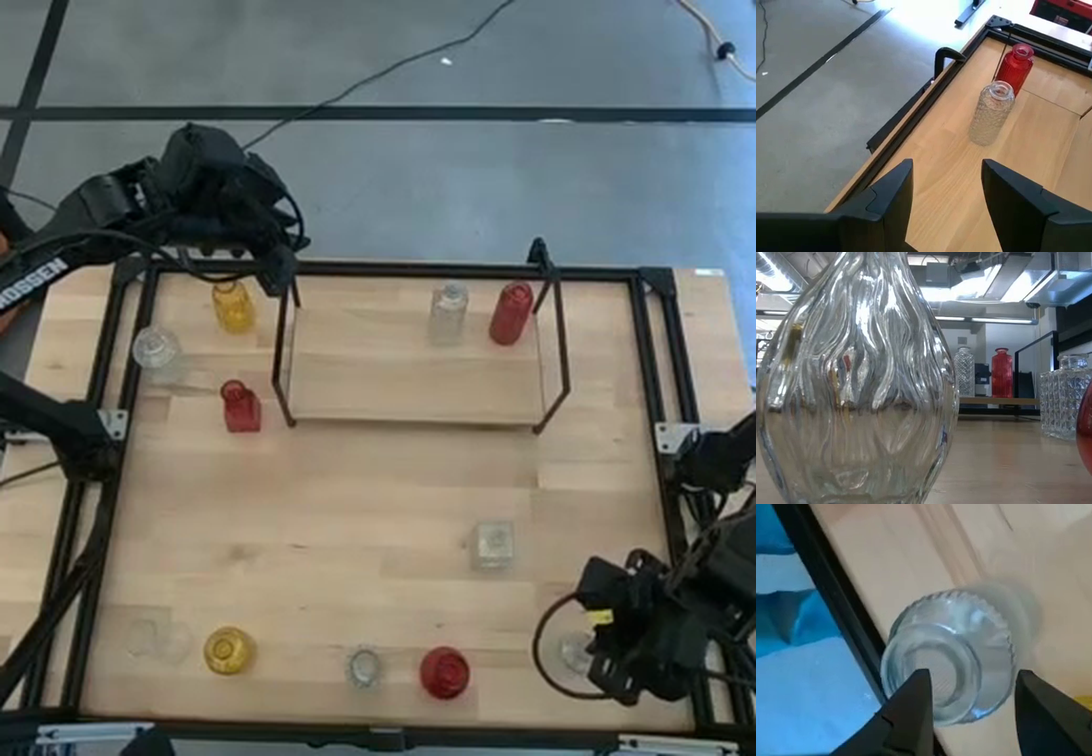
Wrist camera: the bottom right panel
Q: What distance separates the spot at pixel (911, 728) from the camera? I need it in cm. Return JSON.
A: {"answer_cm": 7.1}
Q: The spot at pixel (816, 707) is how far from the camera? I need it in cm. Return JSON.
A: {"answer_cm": 143.4}
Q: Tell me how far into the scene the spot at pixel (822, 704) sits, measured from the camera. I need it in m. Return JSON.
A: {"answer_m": 1.419}
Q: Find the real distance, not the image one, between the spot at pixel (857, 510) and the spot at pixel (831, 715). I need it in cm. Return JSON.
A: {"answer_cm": 125.5}
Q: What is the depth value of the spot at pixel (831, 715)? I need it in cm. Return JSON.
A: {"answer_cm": 141.1}
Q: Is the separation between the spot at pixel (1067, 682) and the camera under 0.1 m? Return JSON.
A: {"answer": false}
